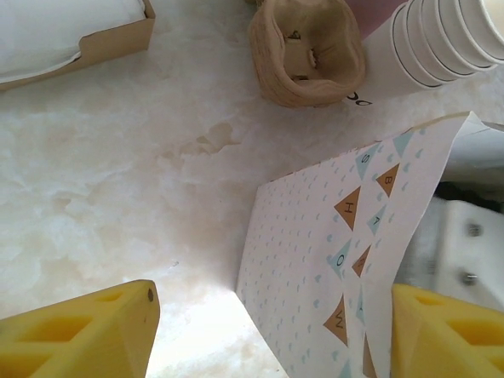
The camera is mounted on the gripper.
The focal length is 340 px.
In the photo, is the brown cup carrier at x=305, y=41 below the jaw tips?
No.

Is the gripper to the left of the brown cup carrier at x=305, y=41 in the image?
Yes.

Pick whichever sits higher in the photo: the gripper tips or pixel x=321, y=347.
The gripper tips.

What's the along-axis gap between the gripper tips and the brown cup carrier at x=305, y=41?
Roughly 12.1 inches.

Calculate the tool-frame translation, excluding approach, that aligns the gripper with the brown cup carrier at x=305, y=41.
1.5 inches to the right / 1.8 inches up.

